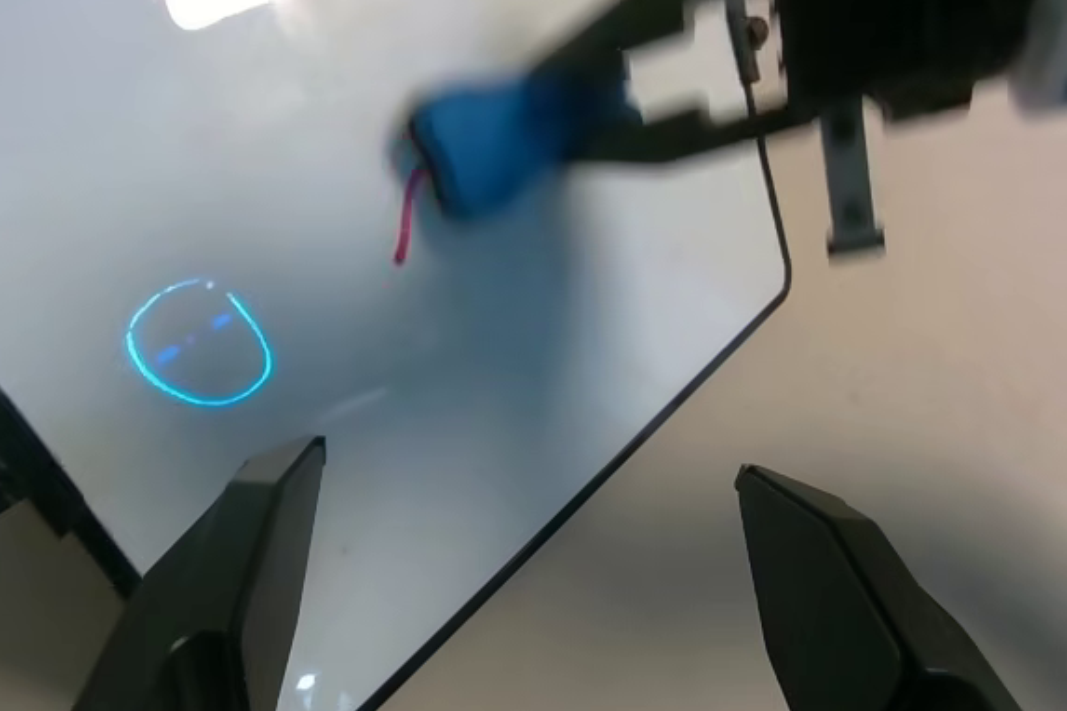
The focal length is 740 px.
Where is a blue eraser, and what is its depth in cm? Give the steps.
Location: (490, 138)
Edge pixels: (429, 168), (623, 89)
Span in the image = √((623 - 429)² + (168 - 89)²) = 209 px
Real span ≈ 6.3 cm
Distance = focal length × real span / span in the image = 740 × 6.3 / 209 = 22.3 cm
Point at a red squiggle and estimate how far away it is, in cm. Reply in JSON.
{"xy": [416, 181], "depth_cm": 21.6}
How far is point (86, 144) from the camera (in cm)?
15.9
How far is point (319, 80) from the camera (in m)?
0.193
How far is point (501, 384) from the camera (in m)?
0.247
